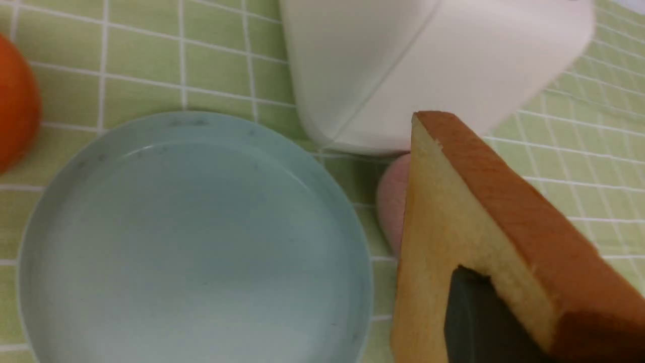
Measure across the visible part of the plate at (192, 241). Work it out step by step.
True size ≈ 20.1 cm
Edges: (23, 237), (365, 237)
Size in the image = 365 − 23 = 342 px
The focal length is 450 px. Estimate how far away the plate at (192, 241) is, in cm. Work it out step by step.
Distance from the camera = focal length × true size ÷ size in the image = 450 × 20.1 ÷ 342 = 26.4 cm
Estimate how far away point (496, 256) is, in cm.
9.5
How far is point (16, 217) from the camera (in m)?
0.24
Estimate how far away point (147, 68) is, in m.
0.32
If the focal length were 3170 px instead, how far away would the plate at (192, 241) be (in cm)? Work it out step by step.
Distance from the camera = focal length × true size ÷ size in the image = 3170 × 20.1 ÷ 342 = 186.3 cm
